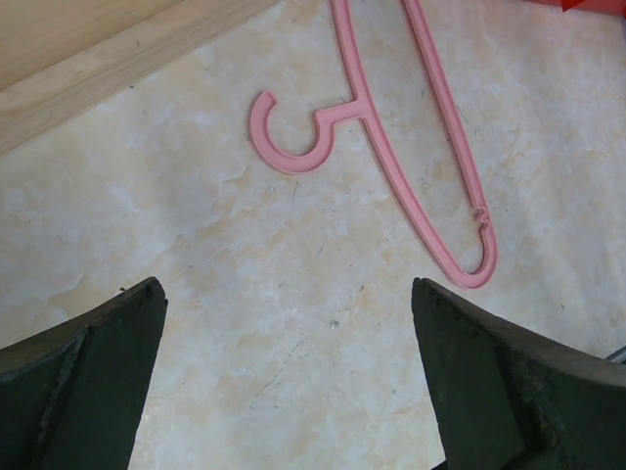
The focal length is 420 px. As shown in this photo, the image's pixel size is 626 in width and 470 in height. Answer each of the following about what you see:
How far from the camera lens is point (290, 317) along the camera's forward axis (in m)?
0.351

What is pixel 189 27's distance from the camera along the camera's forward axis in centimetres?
28.6

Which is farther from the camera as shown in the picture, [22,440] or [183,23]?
[183,23]

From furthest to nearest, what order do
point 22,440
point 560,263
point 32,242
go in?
point 560,263 → point 32,242 → point 22,440

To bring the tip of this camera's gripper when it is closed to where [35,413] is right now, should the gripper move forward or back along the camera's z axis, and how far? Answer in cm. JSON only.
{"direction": "back", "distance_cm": 7.8}

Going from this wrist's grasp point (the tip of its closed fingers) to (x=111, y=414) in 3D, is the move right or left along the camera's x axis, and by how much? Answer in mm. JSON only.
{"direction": "left", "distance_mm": 41}

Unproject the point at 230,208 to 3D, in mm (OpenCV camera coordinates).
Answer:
(-66, -22, 335)

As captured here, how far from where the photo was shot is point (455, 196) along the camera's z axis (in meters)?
0.453

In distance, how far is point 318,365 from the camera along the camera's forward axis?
360 millimetres

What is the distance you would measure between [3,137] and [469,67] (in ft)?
1.486

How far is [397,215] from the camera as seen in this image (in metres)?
0.414

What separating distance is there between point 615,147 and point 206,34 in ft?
1.897

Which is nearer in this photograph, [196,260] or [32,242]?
[32,242]

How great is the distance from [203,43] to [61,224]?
0.178m

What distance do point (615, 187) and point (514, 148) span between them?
20.3cm

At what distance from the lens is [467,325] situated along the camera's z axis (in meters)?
0.105

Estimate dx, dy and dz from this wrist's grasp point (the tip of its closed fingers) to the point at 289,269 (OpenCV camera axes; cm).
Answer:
(-1.2, 1.0, 20.5)

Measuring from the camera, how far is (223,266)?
12.92 inches

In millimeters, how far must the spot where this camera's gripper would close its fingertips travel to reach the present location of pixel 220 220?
195

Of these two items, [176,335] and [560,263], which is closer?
[176,335]

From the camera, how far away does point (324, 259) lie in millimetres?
371

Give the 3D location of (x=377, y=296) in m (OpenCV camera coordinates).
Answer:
(0.058, 0.056, 0.394)

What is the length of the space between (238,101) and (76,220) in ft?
0.514

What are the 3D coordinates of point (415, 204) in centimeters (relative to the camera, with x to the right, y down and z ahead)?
(9.9, -3.0, 42.0)

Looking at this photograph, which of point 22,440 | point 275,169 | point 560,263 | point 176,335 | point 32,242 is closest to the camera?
point 22,440

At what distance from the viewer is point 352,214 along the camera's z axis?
39.0cm

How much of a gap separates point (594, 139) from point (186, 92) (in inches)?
21.27
